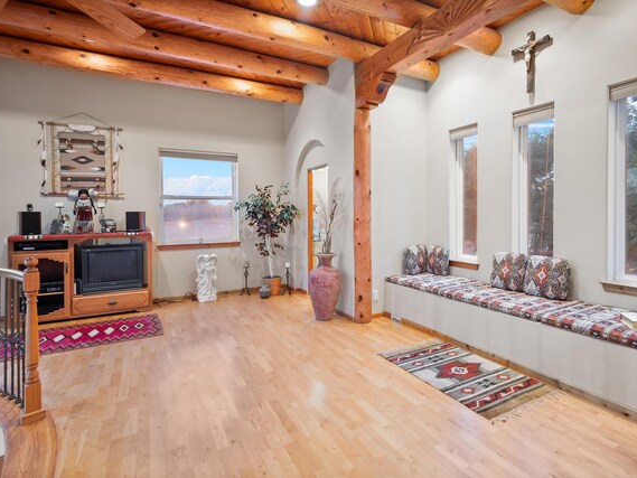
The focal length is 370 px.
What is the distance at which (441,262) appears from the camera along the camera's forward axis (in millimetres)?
4373

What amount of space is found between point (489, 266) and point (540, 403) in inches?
70.0

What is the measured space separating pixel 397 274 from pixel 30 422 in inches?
140

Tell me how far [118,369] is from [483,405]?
2.77 metres

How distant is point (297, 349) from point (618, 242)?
2849 mm

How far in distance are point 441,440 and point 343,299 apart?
2551mm

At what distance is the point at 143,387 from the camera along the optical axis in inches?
108

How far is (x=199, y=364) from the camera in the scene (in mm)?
3169

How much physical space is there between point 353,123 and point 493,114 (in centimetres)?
151

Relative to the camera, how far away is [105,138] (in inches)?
201

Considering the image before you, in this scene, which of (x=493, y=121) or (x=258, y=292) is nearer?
(x=493, y=121)

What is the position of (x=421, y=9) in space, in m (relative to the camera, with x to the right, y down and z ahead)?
(0.91, -2.02, 3.25)

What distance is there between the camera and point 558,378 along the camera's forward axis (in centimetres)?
257

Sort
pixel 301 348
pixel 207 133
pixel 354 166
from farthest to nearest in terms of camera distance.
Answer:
pixel 207 133, pixel 354 166, pixel 301 348

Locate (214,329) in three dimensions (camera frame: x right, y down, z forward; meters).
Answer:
(-1.13, 0.99, 4.13)

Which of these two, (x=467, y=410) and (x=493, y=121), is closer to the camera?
(x=467, y=410)

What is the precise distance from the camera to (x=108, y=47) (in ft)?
14.9

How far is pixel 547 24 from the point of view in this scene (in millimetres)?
3314

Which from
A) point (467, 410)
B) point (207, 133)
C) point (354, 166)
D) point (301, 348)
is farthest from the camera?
point (207, 133)

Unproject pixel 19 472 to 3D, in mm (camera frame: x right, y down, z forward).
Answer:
(-1411, 1107, 1827)

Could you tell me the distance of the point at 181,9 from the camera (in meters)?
3.19

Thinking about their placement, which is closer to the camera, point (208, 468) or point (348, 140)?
point (208, 468)

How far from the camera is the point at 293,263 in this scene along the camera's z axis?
606cm
